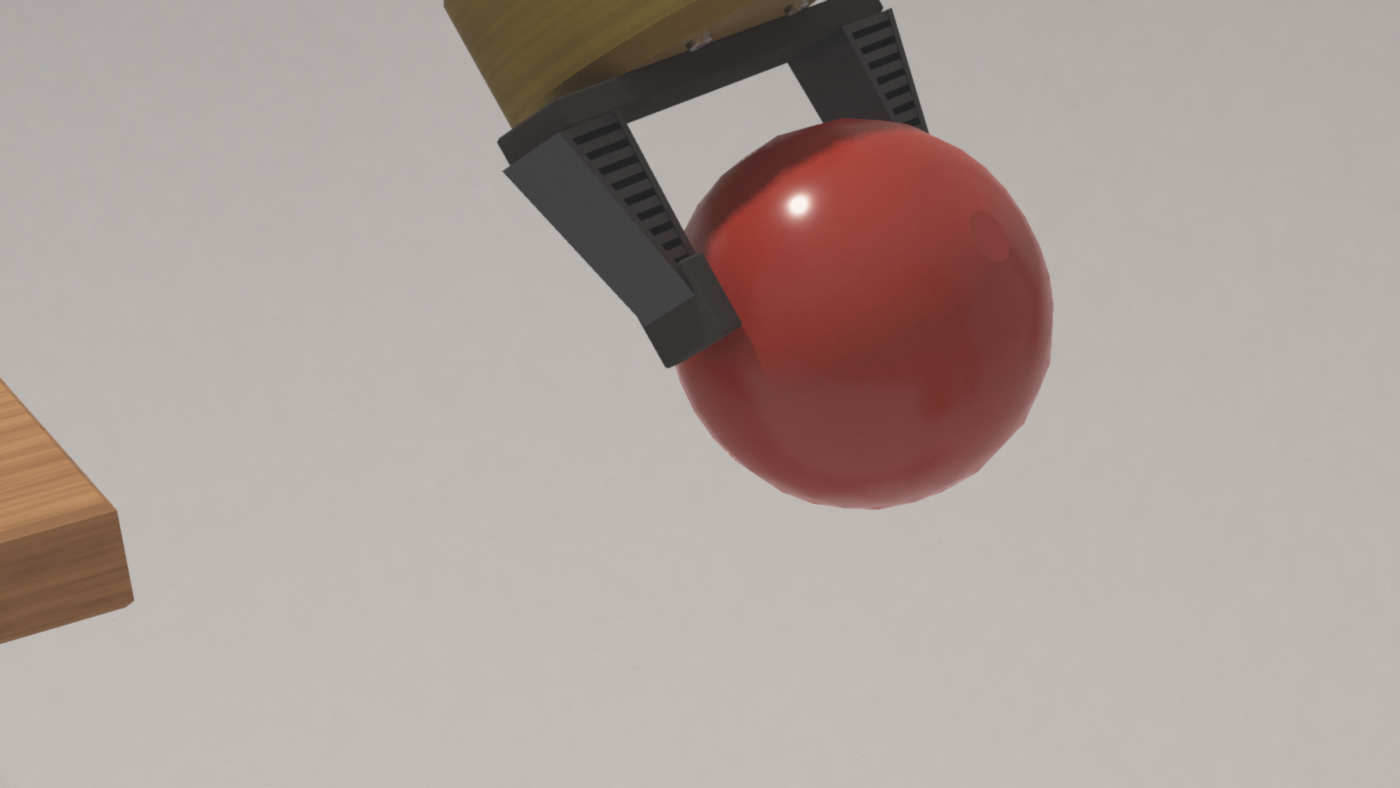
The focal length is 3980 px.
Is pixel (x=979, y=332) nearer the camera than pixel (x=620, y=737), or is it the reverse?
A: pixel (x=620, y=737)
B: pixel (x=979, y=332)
B
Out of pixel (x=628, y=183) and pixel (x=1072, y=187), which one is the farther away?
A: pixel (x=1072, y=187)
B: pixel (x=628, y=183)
A
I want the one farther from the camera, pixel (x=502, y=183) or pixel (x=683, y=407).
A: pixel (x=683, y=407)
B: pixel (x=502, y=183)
B
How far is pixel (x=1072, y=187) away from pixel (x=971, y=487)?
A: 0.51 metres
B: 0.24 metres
A
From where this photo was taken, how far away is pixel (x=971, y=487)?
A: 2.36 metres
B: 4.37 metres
A
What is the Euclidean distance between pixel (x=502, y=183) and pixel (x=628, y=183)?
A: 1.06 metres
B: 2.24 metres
B
